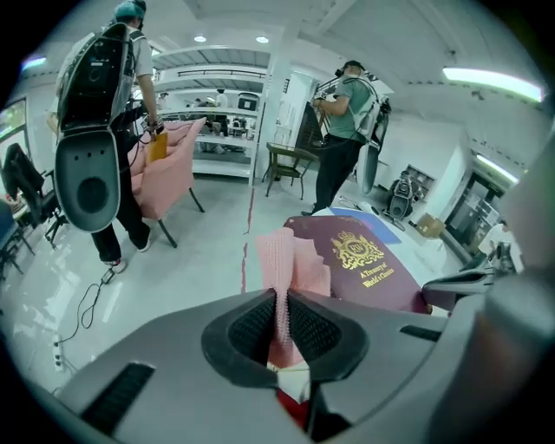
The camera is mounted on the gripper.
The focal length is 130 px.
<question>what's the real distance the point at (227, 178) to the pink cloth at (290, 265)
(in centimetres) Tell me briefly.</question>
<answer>Somewhere around 214.0 cm.</answer>
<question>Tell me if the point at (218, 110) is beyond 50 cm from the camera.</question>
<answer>yes</answer>
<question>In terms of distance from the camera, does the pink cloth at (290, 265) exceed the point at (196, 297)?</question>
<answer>no</answer>
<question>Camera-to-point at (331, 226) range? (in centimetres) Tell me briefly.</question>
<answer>Approximately 20.7 cm.</answer>
